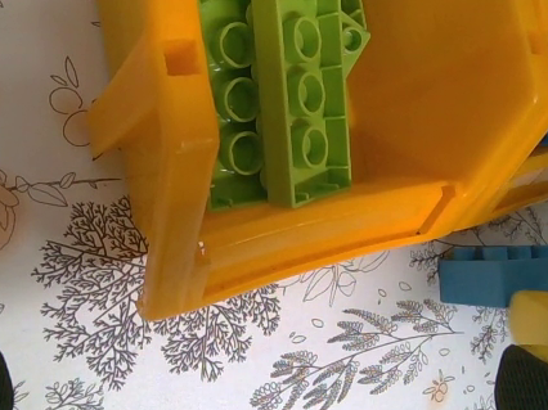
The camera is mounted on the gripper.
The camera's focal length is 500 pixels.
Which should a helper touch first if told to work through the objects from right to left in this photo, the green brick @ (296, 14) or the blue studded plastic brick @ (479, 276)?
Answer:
the blue studded plastic brick
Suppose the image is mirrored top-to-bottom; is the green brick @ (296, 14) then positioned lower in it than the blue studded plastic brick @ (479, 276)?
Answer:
yes
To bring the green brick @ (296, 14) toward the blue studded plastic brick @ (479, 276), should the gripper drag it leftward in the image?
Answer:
no
